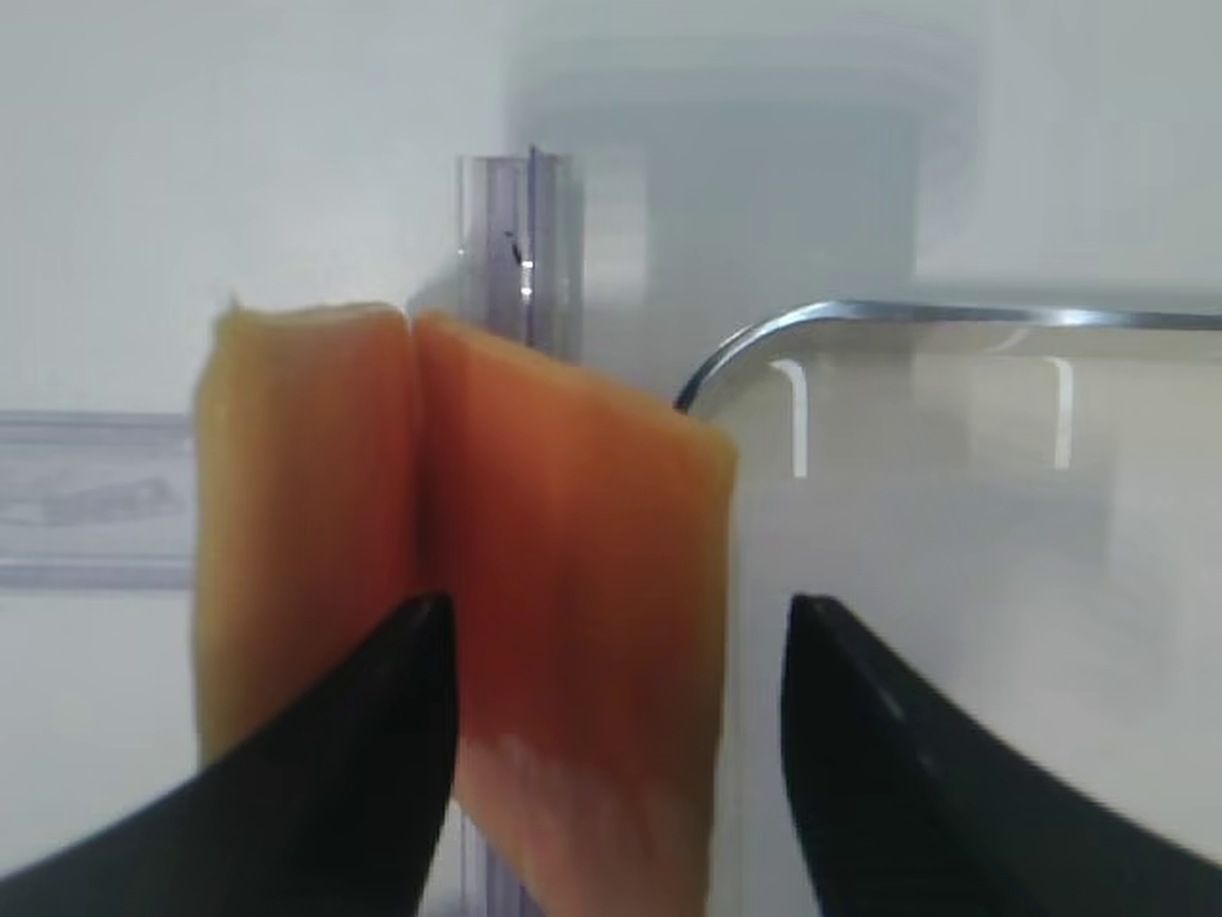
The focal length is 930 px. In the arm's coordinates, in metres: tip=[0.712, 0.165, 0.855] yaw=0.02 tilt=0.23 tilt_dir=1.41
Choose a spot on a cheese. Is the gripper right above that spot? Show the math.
Cheese: at (575, 610)
Spot straight below the gripper: (621, 631)
Error right in the image ≈ -0.006 m
Error up in the image ≈ 0.004 m
Image right, in the arm's axes = (cos(yaw), sin(yaw)) = (cos(0.02), sin(0.02)) = (1.000, 0.020)
Image up, in the arm's axes = (-sin(yaw), cos(yaw)) = (-0.020, 1.000)
Move = error right · image right + error up · image up = -0.006 · (1.000, 0.020) + 0.004 · (-0.020, 1.000) = (-0.006, 0.004) m
New position = tip + move = (0.712, 0.165) + (-0.006, 0.004) = (0.706, 0.169) m
Length of the move = √((-0.006)² + 0.004²) = 0.007 m
Lined up (within 0.02 m)? 0.007 < 0.02, so yes
